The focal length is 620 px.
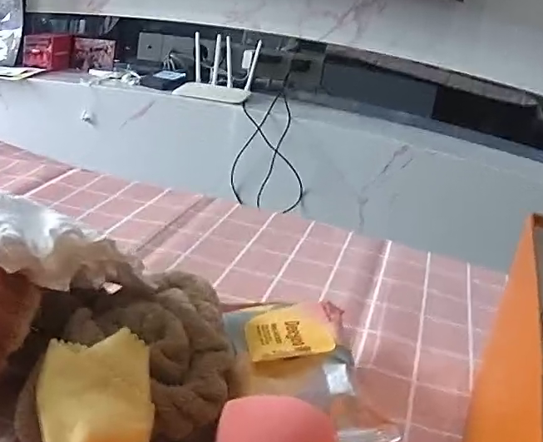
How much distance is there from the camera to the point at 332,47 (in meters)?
1.701

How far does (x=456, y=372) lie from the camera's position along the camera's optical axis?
0.379 m

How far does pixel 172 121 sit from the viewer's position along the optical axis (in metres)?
1.624

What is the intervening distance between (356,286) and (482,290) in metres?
0.114

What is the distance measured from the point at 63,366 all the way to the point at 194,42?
1.563 m

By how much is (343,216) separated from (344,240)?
101.4 centimetres

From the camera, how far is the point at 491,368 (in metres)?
0.302

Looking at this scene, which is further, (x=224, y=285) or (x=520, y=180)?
(x=520, y=180)

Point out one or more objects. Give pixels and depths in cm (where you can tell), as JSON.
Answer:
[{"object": "brown knitted rope", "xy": [160, 340]}, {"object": "TV console", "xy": [293, 141], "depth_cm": 154.8}, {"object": "yellow-labelled packet", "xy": [293, 338], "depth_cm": 33.1}]

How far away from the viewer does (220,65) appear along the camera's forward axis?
68.99 inches

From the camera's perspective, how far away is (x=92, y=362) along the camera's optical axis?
0.259 m

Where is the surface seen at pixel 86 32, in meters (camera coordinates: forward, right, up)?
(1.911, -0.595, 0.631)

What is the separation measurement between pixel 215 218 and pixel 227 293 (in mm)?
141

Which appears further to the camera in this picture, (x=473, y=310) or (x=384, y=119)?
(x=384, y=119)

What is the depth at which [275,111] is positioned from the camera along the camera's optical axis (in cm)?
156.4

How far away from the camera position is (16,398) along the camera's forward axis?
0.968ft

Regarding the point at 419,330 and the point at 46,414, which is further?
the point at 419,330

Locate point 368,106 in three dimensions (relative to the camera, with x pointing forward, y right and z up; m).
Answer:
(1.716, 0.267, 0.323)
